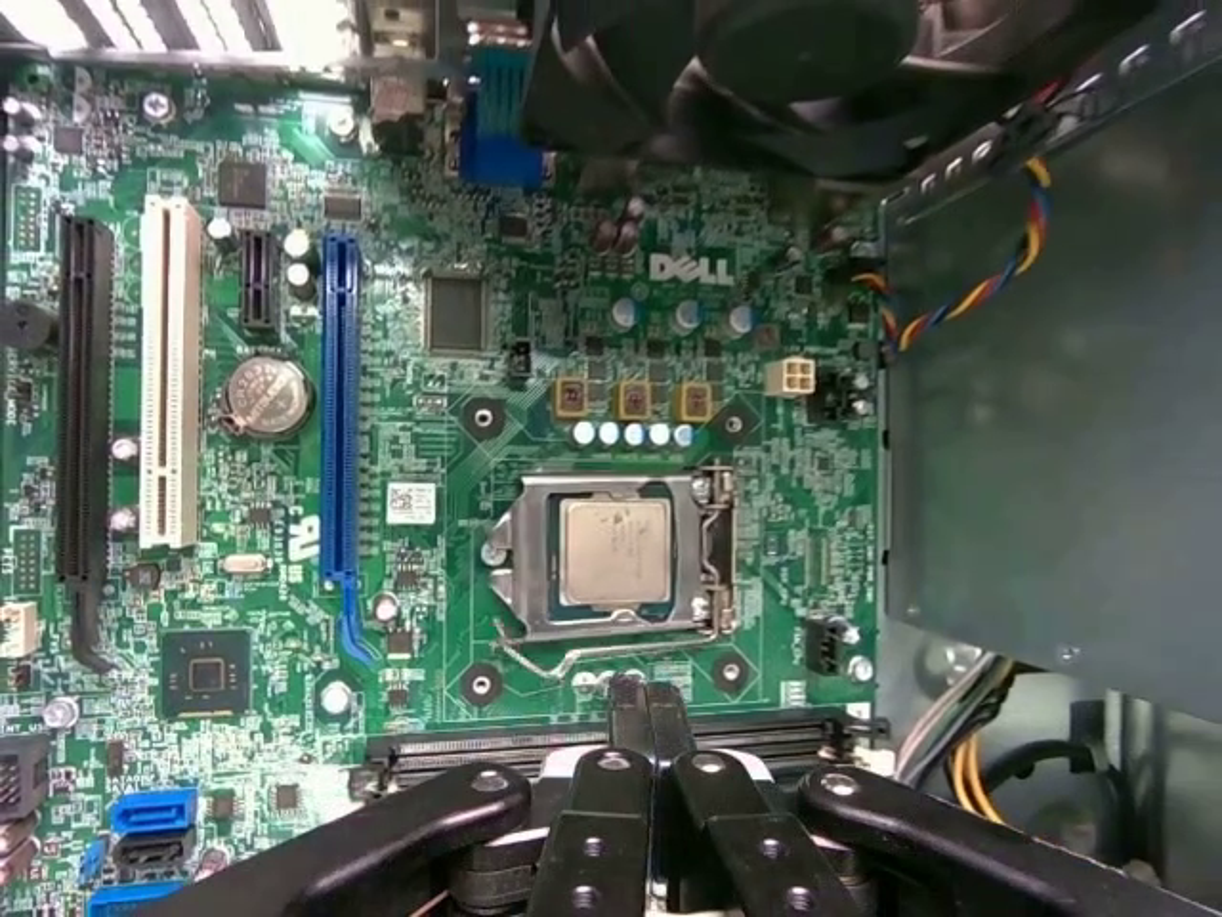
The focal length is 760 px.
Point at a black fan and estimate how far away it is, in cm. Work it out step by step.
Pixel: (802, 58)
Endpoints: (527, 89), (1039, 89)
Size in pixels = 1039 − 527 = 512 px
Actual size ≈ 9.7 cm
Depth = focal length × actual size / size in pixels = 760 × 9.7 / 512 = 14.4 cm
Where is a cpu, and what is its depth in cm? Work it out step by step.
Pixel: (621, 553)
Endpoints: (560, 553), (671, 553)
Size in pixels = 671 − 560 = 111 px
Actual size ≈ 3.3 cm
Depth = focal length × actual size / size in pixels = 760 × 3.3 / 111 = 22.6 cm
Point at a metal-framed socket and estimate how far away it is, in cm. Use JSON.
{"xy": [713, 553], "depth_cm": 22.9}
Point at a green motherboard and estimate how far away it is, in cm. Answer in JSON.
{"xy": [440, 574], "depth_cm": 21.3}
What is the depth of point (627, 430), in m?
0.217
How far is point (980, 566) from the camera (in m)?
0.211
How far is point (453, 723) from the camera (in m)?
0.214
